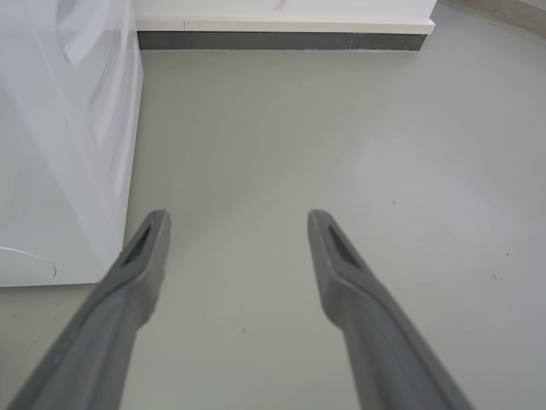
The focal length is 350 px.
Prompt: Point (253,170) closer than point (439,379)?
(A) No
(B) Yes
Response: (A) No

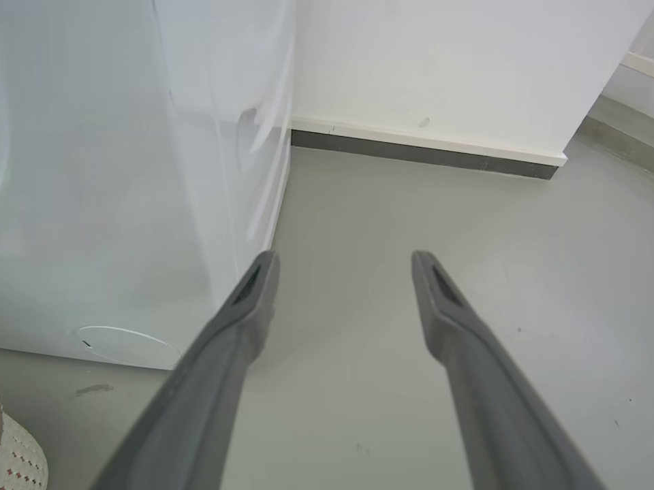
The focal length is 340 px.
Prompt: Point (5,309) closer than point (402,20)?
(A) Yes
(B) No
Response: (A) Yes

